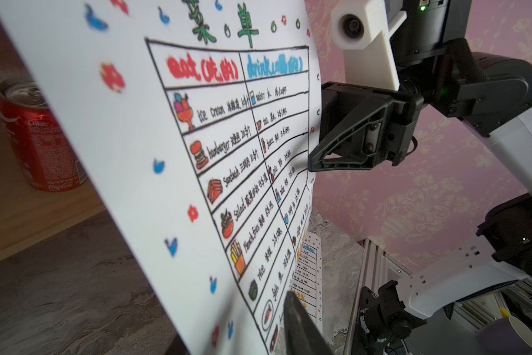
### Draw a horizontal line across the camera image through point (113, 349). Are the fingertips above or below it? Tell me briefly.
In the camera image, the fingertips are above point (113, 349).

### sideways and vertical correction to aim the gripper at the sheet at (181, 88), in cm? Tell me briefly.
Just 2.2 centimeters left and 8.3 centimeters up.

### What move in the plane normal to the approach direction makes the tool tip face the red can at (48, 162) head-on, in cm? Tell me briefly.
Jog 21.9 centimeters left and 0.4 centimeters up.

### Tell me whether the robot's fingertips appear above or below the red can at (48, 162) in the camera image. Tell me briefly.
The robot's fingertips appear below the red can at (48, 162) in the camera image.

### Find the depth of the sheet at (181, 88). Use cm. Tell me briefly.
6.8 centimeters or so.

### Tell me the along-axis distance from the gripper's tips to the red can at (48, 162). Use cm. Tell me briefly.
15.2 centimeters forward.

